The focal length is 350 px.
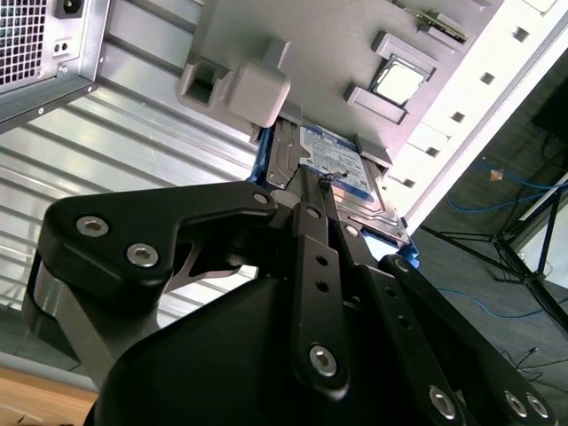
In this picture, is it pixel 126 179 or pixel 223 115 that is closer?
pixel 223 115

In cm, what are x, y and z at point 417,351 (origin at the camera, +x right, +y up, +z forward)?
(2.9, -3.0, 7.6)

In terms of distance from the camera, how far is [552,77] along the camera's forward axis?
3.474 feet

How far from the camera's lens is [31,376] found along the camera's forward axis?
856 millimetres

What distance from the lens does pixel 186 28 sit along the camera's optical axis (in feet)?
0.988

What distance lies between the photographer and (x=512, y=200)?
128.8 cm

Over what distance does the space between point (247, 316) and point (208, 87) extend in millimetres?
268

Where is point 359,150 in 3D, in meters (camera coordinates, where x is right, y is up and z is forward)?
(0.069, 0.055, 0.317)

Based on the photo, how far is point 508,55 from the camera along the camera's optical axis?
30.2cm

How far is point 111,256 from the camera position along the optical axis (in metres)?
0.069

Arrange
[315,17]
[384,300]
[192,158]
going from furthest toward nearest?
1. [192,158]
2. [315,17]
3. [384,300]

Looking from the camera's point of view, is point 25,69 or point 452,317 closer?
point 452,317

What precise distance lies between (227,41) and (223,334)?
29.0 cm

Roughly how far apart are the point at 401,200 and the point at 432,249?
115.8 centimetres

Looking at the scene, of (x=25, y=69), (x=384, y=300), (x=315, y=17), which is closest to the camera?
(x=384, y=300)

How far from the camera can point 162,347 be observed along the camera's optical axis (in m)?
0.060

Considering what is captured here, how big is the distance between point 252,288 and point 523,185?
57.77 inches

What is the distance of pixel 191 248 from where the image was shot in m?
0.097

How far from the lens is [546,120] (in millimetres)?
1124

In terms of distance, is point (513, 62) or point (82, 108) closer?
point (513, 62)

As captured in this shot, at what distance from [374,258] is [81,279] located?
0.085 m

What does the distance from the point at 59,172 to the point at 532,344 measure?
2100 mm

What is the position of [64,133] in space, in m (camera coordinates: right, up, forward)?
(-0.223, 0.079, 0.355)
